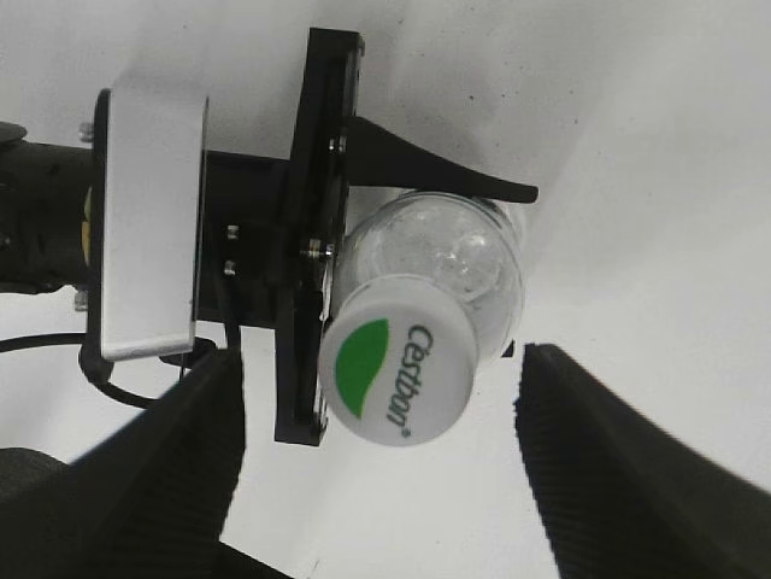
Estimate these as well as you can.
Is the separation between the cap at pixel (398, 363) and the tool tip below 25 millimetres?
Yes
